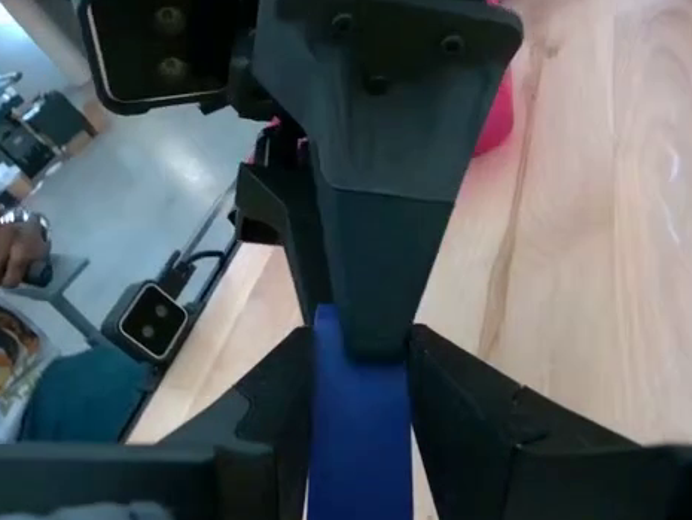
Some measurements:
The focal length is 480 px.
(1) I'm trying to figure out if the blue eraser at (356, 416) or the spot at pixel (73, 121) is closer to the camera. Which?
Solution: It looks like the blue eraser at (356, 416) is nearer.
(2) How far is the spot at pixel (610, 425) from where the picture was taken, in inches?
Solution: I'd say 7.3 inches.
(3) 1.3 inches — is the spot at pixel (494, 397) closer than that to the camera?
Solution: no
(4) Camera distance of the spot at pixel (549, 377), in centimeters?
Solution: Its depth is about 20.8 centimeters.
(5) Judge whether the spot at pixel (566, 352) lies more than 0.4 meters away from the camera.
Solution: no
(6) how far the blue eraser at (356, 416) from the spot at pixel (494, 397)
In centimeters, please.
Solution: Close to 3.4 centimeters.
